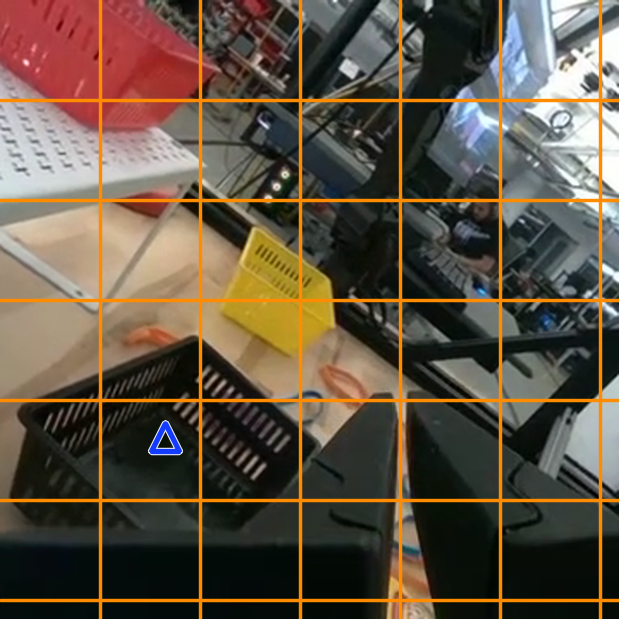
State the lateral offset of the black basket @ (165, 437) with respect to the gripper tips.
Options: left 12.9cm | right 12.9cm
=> left 12.9cm
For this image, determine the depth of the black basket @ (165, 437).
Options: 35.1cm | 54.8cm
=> 35.1cm
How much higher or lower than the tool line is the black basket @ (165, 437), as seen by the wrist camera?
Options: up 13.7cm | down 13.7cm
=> down 13.7cm
